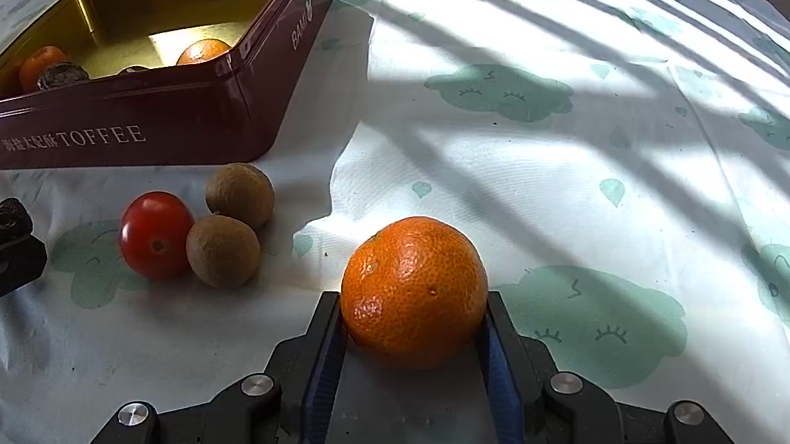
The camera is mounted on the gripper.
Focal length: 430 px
Prompt: Could you figure out which of the orange @ (x=413, y=292) and the red tomato @ (x=157, y=220) is farther away?
Response: The red tomato

Prompt: Width across the orange @ (x=413, y=292), please.
Response: 38 mm

Prompt: Please report the distance between the lens and the dark wrinkled fruit @ (x=58, y=74).
Response: 191 mm

